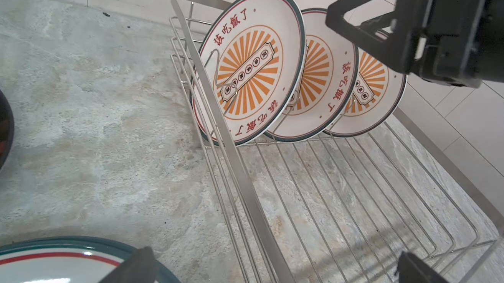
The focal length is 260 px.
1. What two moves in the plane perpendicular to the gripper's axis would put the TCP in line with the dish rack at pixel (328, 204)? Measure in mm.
Shift 75 mm to the right and 173 mm down.
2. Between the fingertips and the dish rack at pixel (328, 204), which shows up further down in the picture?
In the picture, the fingertips appear further down.
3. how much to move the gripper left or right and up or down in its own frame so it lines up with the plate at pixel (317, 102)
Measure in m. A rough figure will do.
Aligning the claw with the plate at pixel (317, 102) in the gripper frame takes 0.06 m to the right and 0.05 m down.
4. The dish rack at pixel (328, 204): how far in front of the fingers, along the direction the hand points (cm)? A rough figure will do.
20 cm forward.
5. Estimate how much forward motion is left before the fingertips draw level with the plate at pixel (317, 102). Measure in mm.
Roughly 250 mm.
